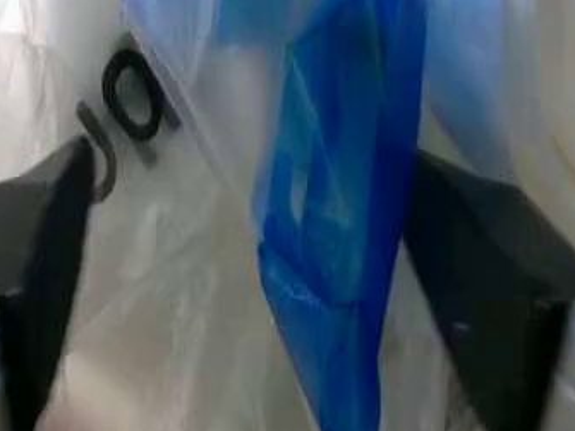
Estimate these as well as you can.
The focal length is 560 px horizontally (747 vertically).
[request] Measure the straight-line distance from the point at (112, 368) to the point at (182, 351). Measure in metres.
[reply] Approximately 0.036 m.
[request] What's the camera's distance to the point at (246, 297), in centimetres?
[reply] Approximately 26.6 cm.
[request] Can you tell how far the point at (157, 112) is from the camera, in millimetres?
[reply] Approximately 227 mm.
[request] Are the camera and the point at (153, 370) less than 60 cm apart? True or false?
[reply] True.
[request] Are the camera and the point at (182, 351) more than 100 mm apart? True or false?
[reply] True.
